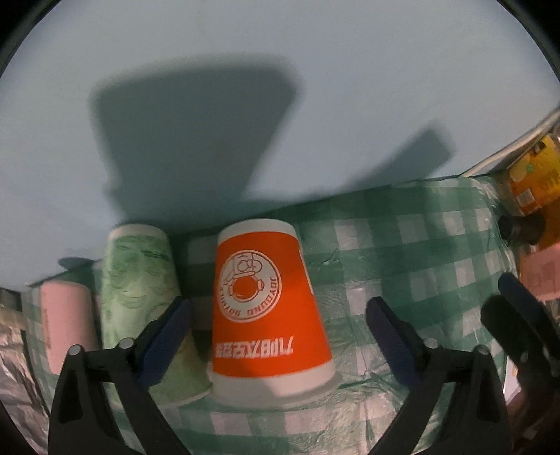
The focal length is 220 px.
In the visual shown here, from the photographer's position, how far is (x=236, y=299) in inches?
4.19

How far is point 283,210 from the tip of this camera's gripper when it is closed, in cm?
7.7

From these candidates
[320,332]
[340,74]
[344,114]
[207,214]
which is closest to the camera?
[340,74]

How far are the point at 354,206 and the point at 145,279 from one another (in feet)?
0.58

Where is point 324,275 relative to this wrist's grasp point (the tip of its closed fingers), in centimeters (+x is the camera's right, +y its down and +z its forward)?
(3.8, -0.2, 4.0)

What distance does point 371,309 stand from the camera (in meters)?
0.10

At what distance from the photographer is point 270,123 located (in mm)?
86

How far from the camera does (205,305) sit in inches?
6.51

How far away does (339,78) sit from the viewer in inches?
2.60

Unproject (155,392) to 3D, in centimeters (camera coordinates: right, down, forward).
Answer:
(-7.0, 8.8, 8.2)

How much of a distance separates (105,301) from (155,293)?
37 mm

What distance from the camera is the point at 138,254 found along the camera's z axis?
0.413ft

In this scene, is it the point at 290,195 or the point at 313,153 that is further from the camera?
the point at 290,195

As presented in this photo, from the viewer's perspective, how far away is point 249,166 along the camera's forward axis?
11.4cm

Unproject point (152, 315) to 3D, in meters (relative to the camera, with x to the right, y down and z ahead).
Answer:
(-0.079, 0.050, 0.112)

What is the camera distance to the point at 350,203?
18.5 centimetres

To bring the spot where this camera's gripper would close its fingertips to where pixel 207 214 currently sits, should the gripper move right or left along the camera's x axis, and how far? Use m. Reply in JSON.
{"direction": "left", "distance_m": 0.054}

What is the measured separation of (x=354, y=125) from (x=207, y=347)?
189 millimetres

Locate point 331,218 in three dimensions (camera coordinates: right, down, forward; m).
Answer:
(0.046, -0.015, 0.182)

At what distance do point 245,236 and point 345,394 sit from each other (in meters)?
0.16

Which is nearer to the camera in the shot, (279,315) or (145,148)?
(145,148)

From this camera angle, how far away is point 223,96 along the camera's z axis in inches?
2.56

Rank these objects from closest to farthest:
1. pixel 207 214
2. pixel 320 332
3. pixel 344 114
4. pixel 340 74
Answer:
pixel 340 74, pixel 344 114, pixel 320 332, pixel 207 214

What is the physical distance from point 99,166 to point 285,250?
110mm

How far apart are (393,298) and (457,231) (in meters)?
0.12

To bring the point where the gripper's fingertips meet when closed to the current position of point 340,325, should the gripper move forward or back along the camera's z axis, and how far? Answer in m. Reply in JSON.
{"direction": "forward", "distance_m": 0.028}

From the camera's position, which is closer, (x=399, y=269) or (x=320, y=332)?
(x=320, y=332)
